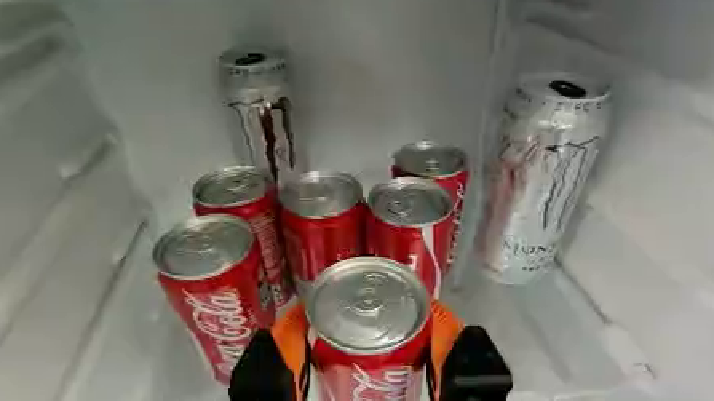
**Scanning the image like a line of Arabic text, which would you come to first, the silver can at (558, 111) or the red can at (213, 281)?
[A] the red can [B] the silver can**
[B]

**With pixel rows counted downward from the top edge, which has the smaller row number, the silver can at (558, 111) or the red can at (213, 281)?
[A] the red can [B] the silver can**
[B]

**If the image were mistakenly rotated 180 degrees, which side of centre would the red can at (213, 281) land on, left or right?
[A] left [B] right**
[B]

